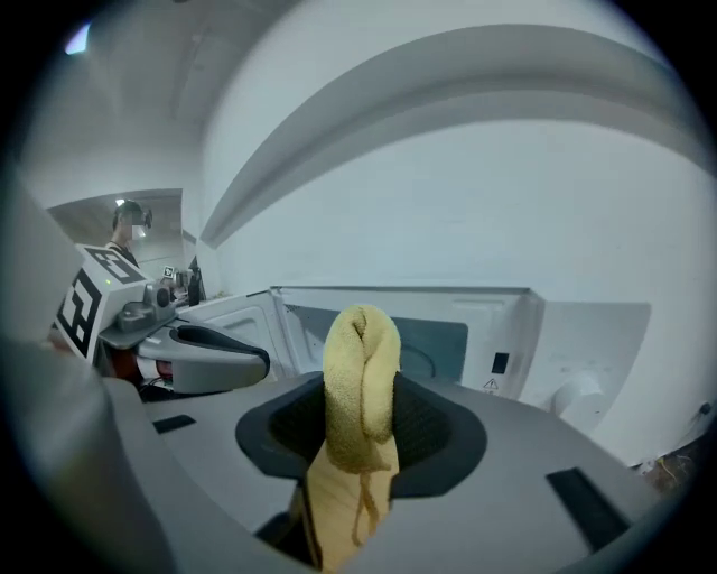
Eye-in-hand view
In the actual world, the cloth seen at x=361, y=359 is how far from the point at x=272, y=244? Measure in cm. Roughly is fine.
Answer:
88
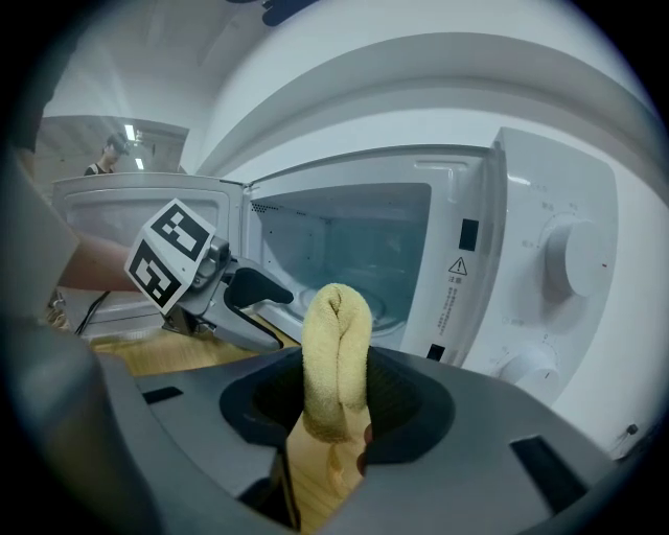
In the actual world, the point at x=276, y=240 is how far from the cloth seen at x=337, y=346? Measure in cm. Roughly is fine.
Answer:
31
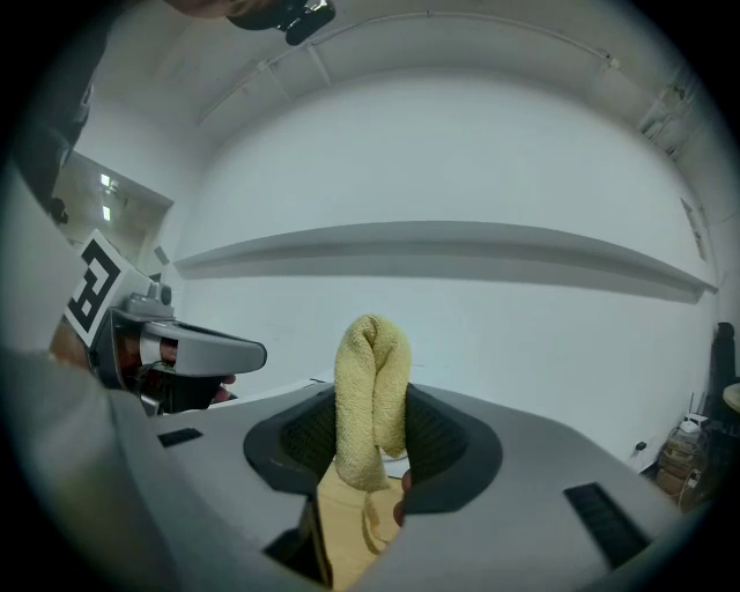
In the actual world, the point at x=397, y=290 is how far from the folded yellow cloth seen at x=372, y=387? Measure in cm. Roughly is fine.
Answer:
61
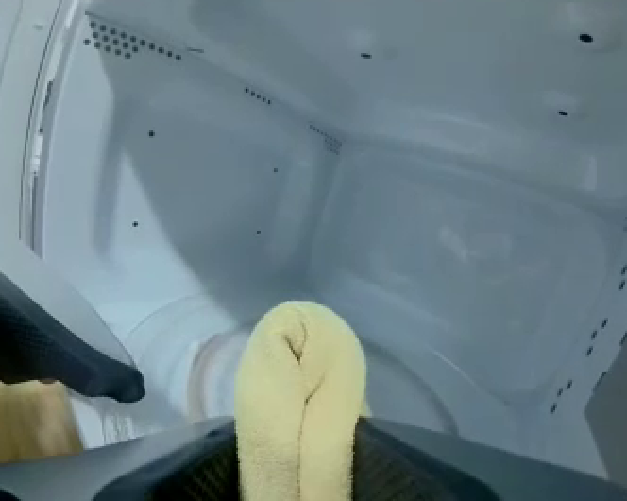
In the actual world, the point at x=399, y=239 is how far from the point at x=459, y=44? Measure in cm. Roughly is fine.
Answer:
20
